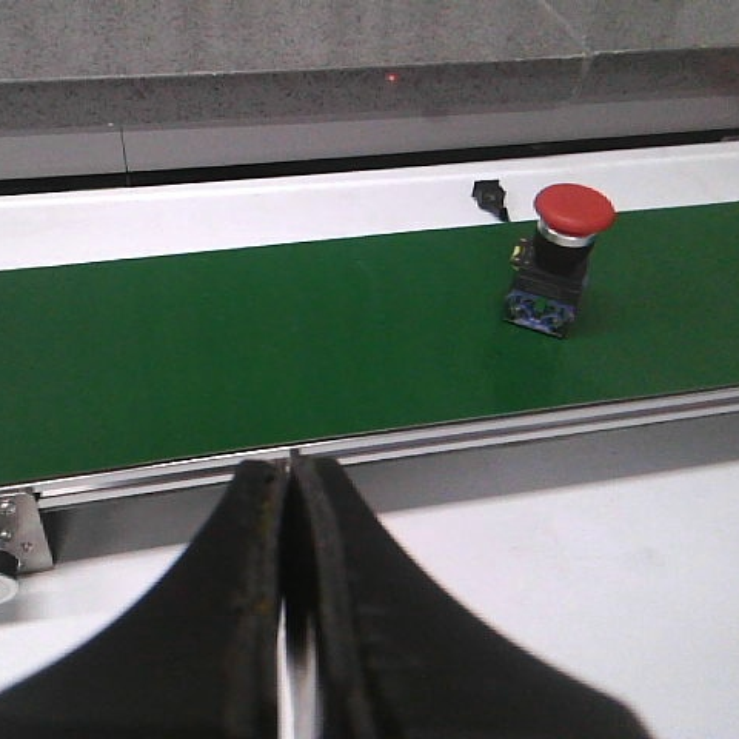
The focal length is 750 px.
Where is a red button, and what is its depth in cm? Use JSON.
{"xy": [571, 208], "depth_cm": 36.9}
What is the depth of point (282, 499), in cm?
10.5
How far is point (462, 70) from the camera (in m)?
0.59
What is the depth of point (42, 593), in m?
0.37
